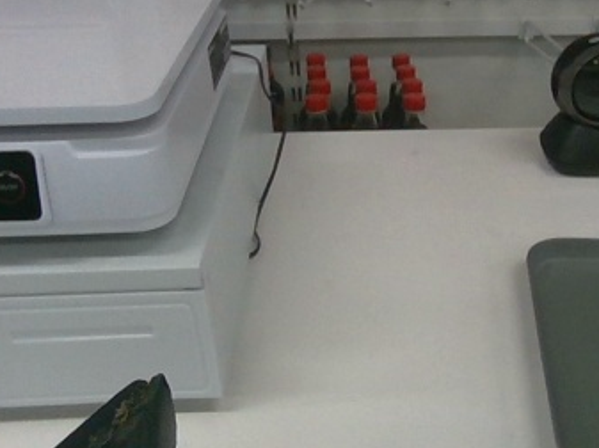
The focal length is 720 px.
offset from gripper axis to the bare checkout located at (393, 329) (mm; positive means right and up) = (-5, -243)
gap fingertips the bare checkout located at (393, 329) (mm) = 402
